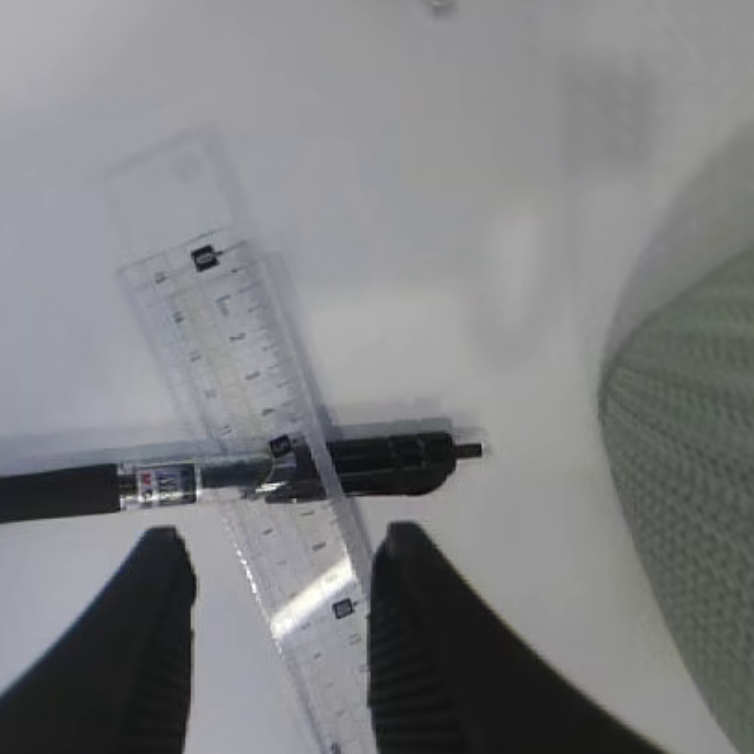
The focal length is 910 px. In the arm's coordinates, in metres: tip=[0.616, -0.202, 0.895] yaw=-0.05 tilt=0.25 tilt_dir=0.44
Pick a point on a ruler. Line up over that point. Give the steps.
Ruler: at (201, 293)
Going straight down, the gripper lands at: (178, 352)
Error right in the image ≈ 0.005 m
Error up in the image ≈ 0.013 m
Image right, in the arm's axes = (cos(yaw), sin(yaw)) = (cos(-0.05), sin(-0.05)) = (0.999, -0.050)
Image up, in the arm's axes = (-sin(yaw), cos(yaw)) = (0.050, 0.999)
Move = error right × image right + error up × image up = 0.005 × (0.999, -0.050) + 0.013 × (0.050, 0.999) = (0.006, 0.013) m
New position = tip + move = (0.616, -0.202) + (0.006, 0.013) = (0.622, -0.189) m
Distance to move = √(0.006² + 0.013²) = 0.014 m
Lined up before the move (within 0.02 m)? 0.014 < 0.02, so yes
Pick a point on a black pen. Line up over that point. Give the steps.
Black pen: at (415, 462)
Going straight down, the gripper lands at: (178, 352)
Error right in the image ≈ 0.060 m
Error up in the image ≈ -0.033 m
Image right, in the arm's axes = (cos(yaw), sin(yaw)) = (cos(-0.05), sin(-0.05)) = (0.999, -0.050)
Image up, in the arm's axes = (-sin(yaw), cos(yaw)) = (0.050, 0.999)
Move = error right × image right + error up × image up = 0.060 × (0.999, -0.050) + (-0.033) × (0.050, 0.999) = (0.058, -0.036) m
New position = tip + move = (0.616, -0.202) + (0.058, -0.036) = (0.674, -0.238) m
Distance to move = √(0.058² + (-0.036)²) = 0.068 m
Lined up before the move (within 0.02 m)? 0.068 ≥ 0.02, so no
